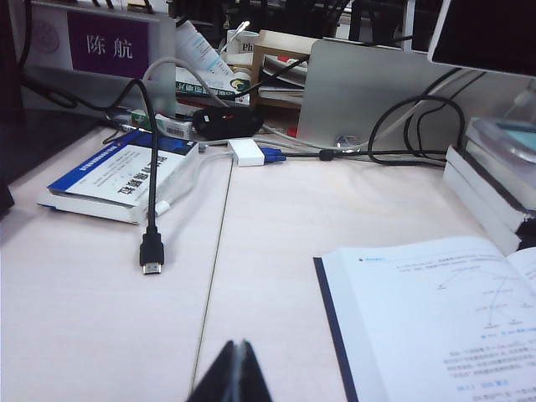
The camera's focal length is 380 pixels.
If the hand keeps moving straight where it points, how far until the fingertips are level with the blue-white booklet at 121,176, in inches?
12.5 inches
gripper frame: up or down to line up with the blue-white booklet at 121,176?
down
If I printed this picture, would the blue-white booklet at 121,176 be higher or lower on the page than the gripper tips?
higher
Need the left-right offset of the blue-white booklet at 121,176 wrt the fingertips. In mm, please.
164 millimeters to the left
